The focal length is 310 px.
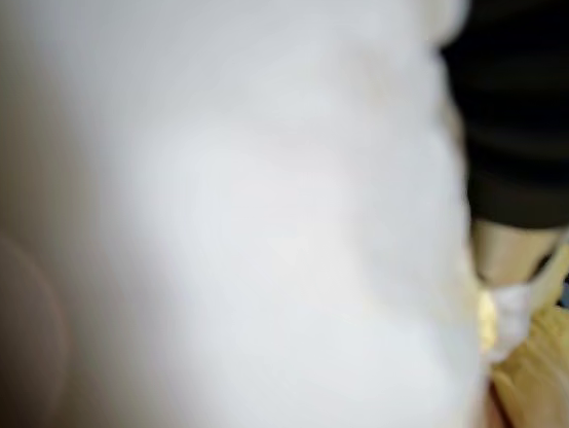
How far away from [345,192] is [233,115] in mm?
35

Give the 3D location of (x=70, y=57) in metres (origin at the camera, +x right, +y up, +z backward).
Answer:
(-0.045, 0.033, -0.071)

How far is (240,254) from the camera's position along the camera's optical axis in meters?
0.078

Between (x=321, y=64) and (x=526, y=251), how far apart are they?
7.4cm

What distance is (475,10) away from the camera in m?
0.061

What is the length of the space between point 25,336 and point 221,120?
2.96 inches

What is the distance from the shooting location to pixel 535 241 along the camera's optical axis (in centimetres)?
7.8

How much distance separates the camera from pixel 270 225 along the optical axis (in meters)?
0.079

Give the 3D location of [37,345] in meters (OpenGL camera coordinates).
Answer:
(-0.064, -0.034, -0.083)

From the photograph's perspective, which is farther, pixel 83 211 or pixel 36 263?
pixel 36 263

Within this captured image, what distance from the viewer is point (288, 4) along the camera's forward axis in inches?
3.09

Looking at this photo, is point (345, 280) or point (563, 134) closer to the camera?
point (563, 134)

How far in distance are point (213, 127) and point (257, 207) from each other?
0.021 meters

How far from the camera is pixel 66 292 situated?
0.073 meters

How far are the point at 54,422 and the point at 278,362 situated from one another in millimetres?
63

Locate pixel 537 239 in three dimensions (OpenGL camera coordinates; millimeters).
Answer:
(66, -7, -77)

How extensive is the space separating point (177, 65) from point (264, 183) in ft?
0.106

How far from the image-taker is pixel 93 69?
7.2cm

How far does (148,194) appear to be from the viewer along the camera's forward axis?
0.062 meters

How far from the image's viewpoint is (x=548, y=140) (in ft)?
0.197
